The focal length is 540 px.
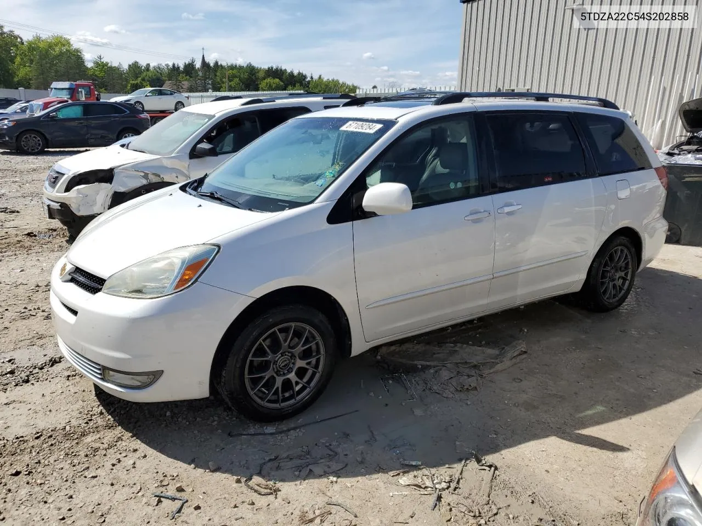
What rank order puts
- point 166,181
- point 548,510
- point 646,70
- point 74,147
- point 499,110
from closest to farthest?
point 548,510
point 499,110
point 166,181
point 646,70
point 74,147

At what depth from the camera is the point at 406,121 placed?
352 centimetres

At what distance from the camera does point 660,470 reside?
70.3 inches

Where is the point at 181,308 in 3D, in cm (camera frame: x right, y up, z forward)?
(-85, -23, 272)

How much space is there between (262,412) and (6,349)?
2244 millimetres

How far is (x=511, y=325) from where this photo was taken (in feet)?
15.1

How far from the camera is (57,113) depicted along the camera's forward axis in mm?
16828

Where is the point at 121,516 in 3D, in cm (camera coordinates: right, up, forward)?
(-104, -115, 246)

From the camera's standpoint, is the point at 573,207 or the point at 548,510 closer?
the point at 548,510

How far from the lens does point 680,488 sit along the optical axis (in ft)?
5.18

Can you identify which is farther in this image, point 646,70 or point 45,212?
point 646,70

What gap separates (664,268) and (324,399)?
16.3 feet

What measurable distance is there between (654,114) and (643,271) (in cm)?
572

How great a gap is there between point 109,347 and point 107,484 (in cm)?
66

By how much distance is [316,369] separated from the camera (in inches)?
127

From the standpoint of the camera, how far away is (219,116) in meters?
6.86

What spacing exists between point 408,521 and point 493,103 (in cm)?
295

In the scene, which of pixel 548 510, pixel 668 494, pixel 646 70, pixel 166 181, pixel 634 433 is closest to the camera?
pixel 668 494

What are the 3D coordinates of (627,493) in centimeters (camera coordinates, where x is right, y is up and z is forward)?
(137, -114, 268)

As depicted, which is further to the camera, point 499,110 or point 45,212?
point 45,212

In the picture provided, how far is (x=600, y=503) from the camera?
261cm

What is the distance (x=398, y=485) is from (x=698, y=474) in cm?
143

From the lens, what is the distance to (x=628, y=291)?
16.2 ft
